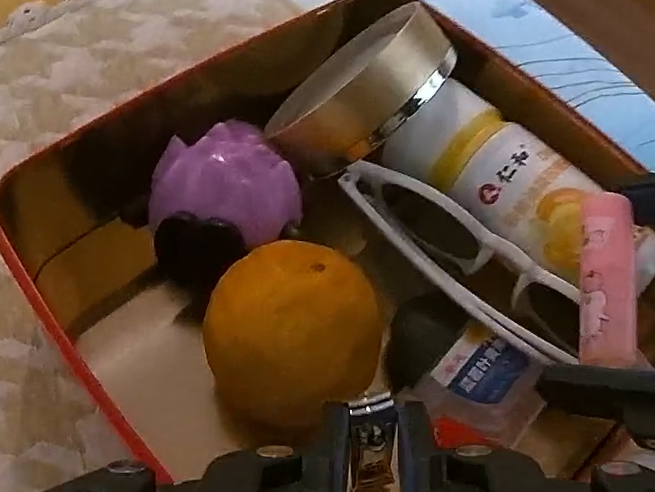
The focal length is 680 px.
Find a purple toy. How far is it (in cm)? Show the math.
Position in the image: (230, 174)
Endpoints: (156, 166), (299, 196)
Apparent span = √((299 − 156)² + (196 − 166)²) = 146 px
Physical span ≈ 4.8 cm
Depth = focal length × physical span ÷ apparent span = 680 × 4.8 ÷ 146 = 22.4 cm
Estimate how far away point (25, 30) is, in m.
0.308
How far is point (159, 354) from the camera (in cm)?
22.6
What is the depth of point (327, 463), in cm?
11.1
